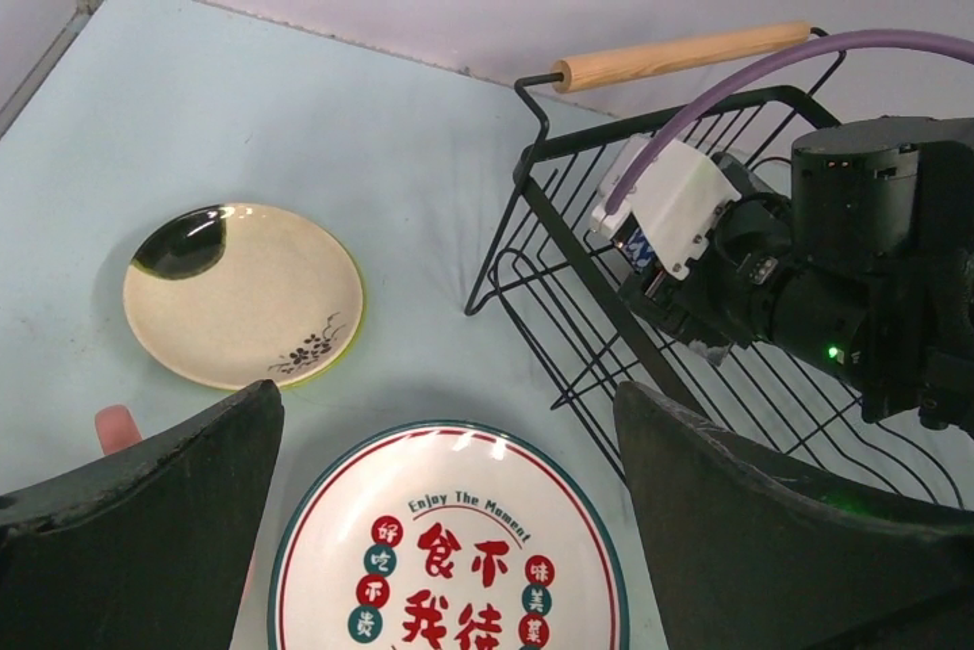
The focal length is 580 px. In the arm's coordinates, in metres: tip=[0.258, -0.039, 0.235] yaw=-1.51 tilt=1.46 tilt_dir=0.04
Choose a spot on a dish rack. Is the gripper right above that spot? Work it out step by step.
Dish rack: pixel (787, 398)
Where the gripper would land: (353, 561)
Offset right in the image: about 0.343 m
Offset up in the image: about 0.142 m
Image right, in the arm's axes = (cos(yaw), sin(yaw)) = (cos(-1.51), sin(-1.51)) = (0.061, -0.998)
Image up, in the arm's axes = (-sin(yaw), cos(yaw)) = (0.998, 0.061)
Move = offset right * image right + offset up * image up = 0.343 * (0.061, -0.998) + 0.142 * (0.998, 0.061) = (0.163, -0.334) m
New position = tip + move = (0.258, -0.039) + (0.163, -0.334) = (0.421, -0.373) m
Length of the move = sqrt(0.163^2 + (-0.334)^2) = 0.372 m
Lined up (within 0.02 m)? 0.372 >= 0.02, so no
